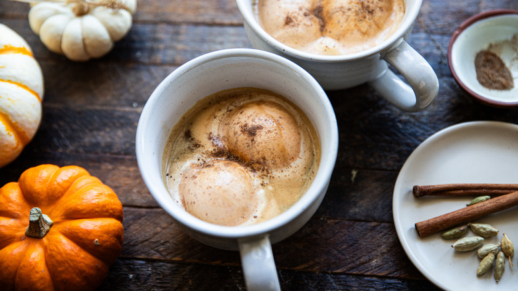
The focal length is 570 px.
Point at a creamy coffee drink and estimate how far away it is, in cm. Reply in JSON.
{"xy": [241, 157], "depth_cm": 30.8}
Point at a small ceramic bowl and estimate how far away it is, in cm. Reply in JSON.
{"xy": [492, 40], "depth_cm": 37.8}
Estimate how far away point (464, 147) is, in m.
0.35
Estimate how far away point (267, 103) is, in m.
0.32
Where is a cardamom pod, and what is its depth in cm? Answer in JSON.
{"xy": [507, 248], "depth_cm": 32.5}
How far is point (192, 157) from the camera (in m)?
0.32
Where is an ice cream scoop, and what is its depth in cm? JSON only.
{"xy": [261, 134], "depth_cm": 30.4}
